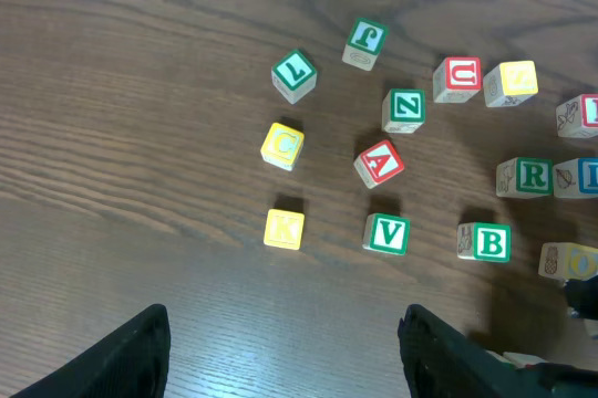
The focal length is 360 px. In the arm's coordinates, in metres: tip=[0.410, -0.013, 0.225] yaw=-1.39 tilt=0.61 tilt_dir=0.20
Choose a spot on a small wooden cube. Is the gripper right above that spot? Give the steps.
Small wooden cube: at (512, 79)
Where the gripper would land: (282, 275)
Offset right in the image ≈ 0.197 m
Offset up in the image ≈ 0.170 m
Image right, in the arm's axes = (cos(yaw), sin(yaw)) = (cos(-1.39), sin(-1.39)) = (0.180, -0.984)
Image up, in the arm's axes = (-sin(yaw), cos(yaw)) = (0.984, 0.180)
Move = offset right × image right + offset up × image up = 0.197 × (0.180, -0.984) + 0.170 × (0.984, 0.180) = (0.203, -0.163) m
Target = tip + move = (0.410, -0.013) + (0.203, -0.163) = (0.613, -0.176) m
Length of the move = √(0.203² + (-0.163)²) = 0.260 m
Lined up (within 0.02 m)? 0.260 ≥ 0.02, so no
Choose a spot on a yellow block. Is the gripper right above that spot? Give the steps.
Yellow block: at (285, 221)
Where the gripper would land: (282, 275)
Offset right in the image ≈ 0.001 m
Offset up in the image ≈ 0.047 m
Image right, in the arm's axes = (cos(yaw), sin(yaw)) = (cos(-1.39), sin(-1.39)) = (0.180, -0.984)
Image up, in the arm's axes = (-sin(yaw), cos(yaw)) = (0.984, 0.180)
Move = offset right × image right + offset up × image up = 0.001 × (0.180, -0.984) + 0.047 × (0.984, 0.180) = (0.046, 0.007) m
Target = tip + move = (0.410, -0.013) + (0.046, 0.007) = (0.456, -0.006) m
Length of the move = √(0.046² + 0.007²) = 0.047 m
Lined up (within 0.02 m)? 0.047 ≥ 0.02, so no
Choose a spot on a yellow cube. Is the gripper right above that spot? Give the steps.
Yellow cube: at (282, 147)
Where the gripper would land: (282, 275)
Offset right in the image ≈ -0.001 m
Offset up in the image ≈ 0.110 m
Image right, in the arm's axes = (cos(yaw), sin(yaw)) = (cos(-1.39), sin(-1.39)) = (0.180, -0.984)
Image up, in the arm's axes = (-sin(yaw), cos(yaw)) = (0.984, 0.180)
Move = offset right × image right + offset up × image up = -0.001 × (0.180, -0.984) + 0.110 × (0.984, 0.180) = (0.108, 0.021) m
Target = tip + move = (0.410, -0.013) + (0.108, 0.021) = (0.518, 0.008) m
Length of the move = √(0.108² + 0.021²) = 0.110 m
Lined up (within 0.02 m)? 0.110 ≥ 0.02, so no
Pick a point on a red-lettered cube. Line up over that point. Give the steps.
Red-lettered cube: at (379, 164)
Where the gripper would land: (282, 275)
Offset right in the image ≈ 0.080 m
Offset up in the image ≈ 0.095 m
Image right, in the arm's axes = (cos(yaw), sin(yaw)) = (cos(-1.39), sin(-1.39)) = (0.180, -0.984)
Image up, in the arm's axes = (-sin(yaw), cos(yaw)) = (0.984, 0.180)
Move = offset right × image right + offset up × image up = 0.080 × (0.180, -0.984) + 0.095 × (0.984, 0.180) = (0.108, -0.062) m
Target = tip + move = (0.410, -0.013) + (0.108, -0.062) = (0.518, -0.075) m
Length of the move = √(0.108² + (-0.062)²) = 0.125 m
Lined up before the move (within 0.02 m)? 0.125 ≥ 0.02, so no
